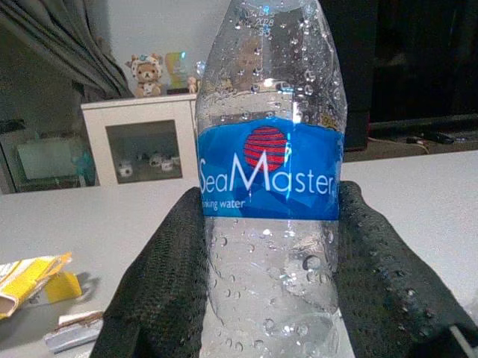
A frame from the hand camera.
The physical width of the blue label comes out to 2.6 centimetres.
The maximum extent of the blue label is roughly 4.1 centimetres.
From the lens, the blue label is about 7.7 centimetres away.
